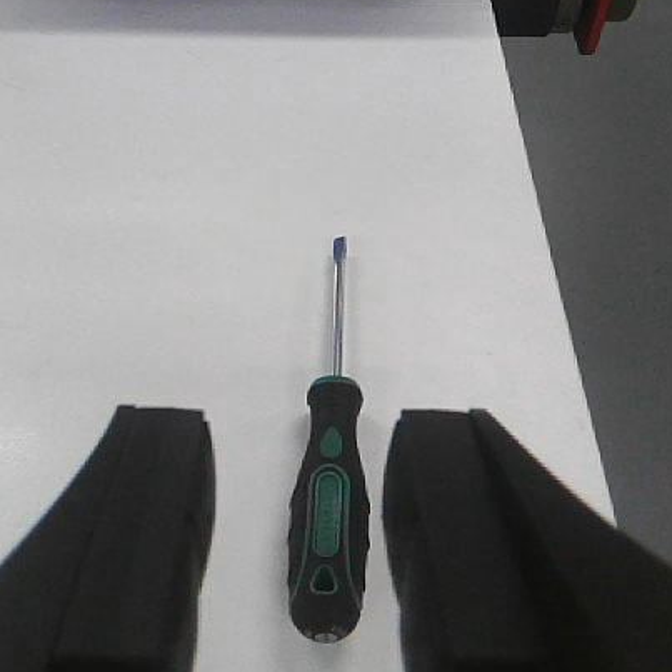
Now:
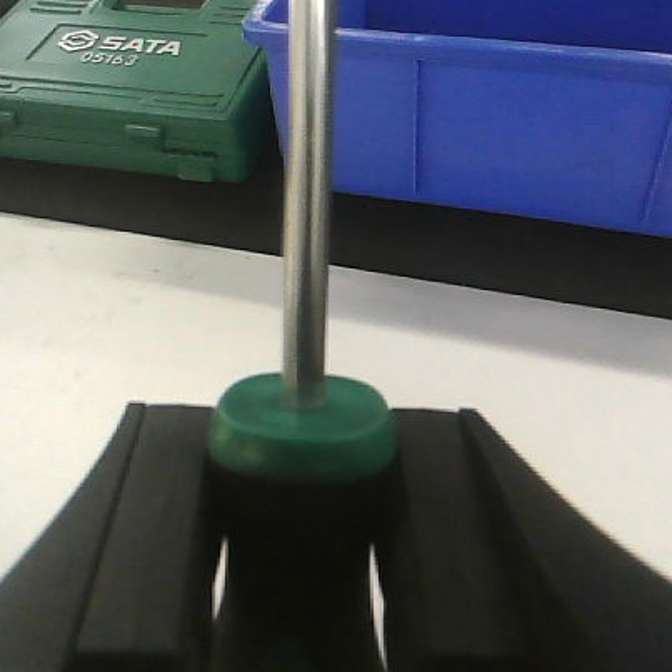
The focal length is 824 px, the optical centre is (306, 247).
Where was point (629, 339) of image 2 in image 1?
[343, 15]
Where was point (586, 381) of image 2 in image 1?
[301, 52]
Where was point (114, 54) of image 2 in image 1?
out of view
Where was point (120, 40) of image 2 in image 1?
out of view
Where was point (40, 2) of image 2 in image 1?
out of view
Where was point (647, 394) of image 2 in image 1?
[362, 54]
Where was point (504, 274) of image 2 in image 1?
out of view
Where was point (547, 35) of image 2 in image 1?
out of view
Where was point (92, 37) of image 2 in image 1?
out of view
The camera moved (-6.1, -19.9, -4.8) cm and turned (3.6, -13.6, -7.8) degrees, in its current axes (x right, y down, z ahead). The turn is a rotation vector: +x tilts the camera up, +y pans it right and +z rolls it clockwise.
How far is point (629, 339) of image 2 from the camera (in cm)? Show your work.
Match in image 1: (343, 15)
Lens distortion: small
With the camera's turn undone = (343, 15) rotated by (-3.6, 13.6, 7.8) degrees = (571, 82)
Shift in y = 82 − 339 = -257 px
Pixels from centre = 82 − 247 = -165 px
Depth = (focal length × move down − pixels from centre × move ahead) ÷ shift = (824 × (-19.9) − (-165) × (-4.8)) ÷ (-257) = (-16397.6 − 792) ÷ (-257) = -17189.6 ÷ (-257) = 66.9 cm
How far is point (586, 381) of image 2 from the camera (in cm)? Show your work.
Match in image 1: (301, 52)
Lens distortion: small
With the camera's turn undone = (301, 52) rotated by (-3.6, 13.6, 7.8) degrees = (522, 116)
Shift in y = 116 − 381 = -265 px
Pixels from centre = 116 − 247 = -131 px
Depth = (focal length × move down − pixels from centre × move ahead) ÷ shift = (824 × (-19.9) − (-131) × (-4.8)) ÷ (-265) = (-16397.6 − 628.8) ÷ (-265) = -17026.4 ÷ (-265) = 64.3 cm
